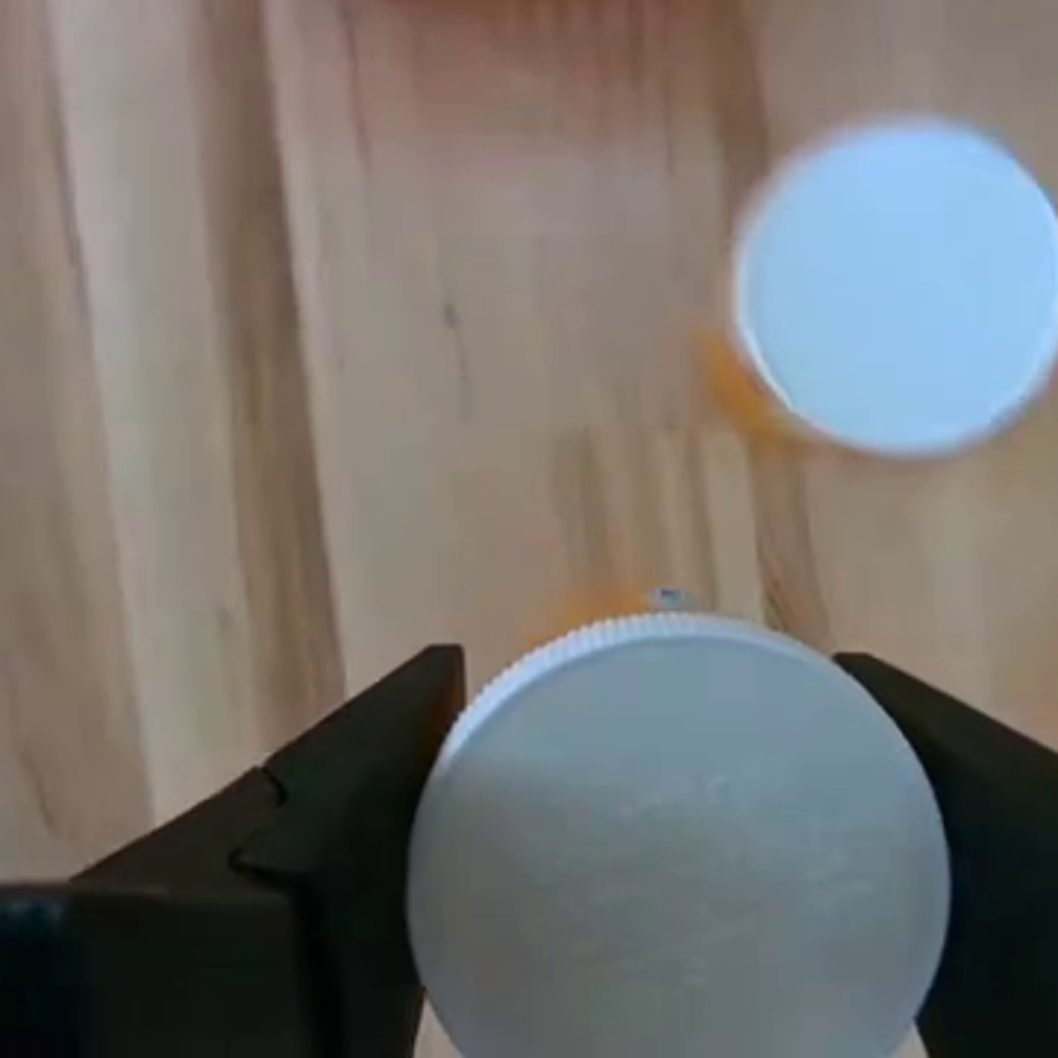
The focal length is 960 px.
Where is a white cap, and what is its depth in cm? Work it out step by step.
Location: (680, 891)
Endpoints: (412, 836), (941, 836)
Apparent size = 941 - 412 = 529 px
True size ≈ 4.1 cm
Depth = focal length * true size / apparent size = 960 * 4.1 / 529 = 7.4 cm
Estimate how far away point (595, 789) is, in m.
0.07
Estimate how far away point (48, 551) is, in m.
0.20
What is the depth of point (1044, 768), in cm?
7.7
